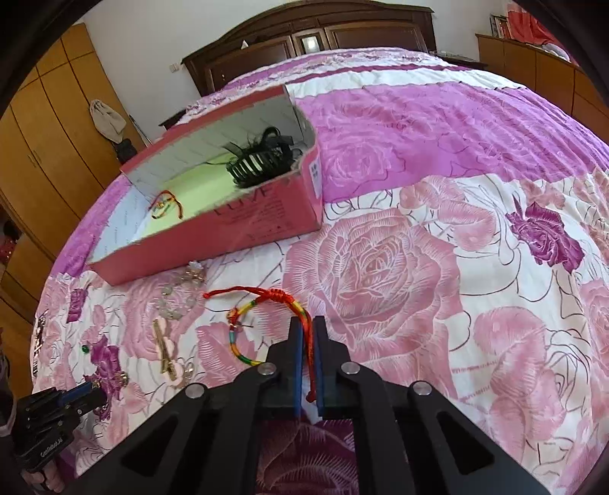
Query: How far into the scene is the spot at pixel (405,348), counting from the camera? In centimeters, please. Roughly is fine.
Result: It's about 10 cm away.
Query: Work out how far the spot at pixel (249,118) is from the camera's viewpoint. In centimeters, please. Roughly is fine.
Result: It's roughly 23 cm from the lens.
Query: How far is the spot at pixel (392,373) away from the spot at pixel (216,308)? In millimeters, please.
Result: Around 122 mm.
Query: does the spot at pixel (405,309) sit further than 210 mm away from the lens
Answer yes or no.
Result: no
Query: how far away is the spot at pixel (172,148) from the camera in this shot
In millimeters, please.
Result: The camera is 245 mm from the spot at pixel (172,148).
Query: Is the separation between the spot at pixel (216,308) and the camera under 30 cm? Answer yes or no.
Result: yes
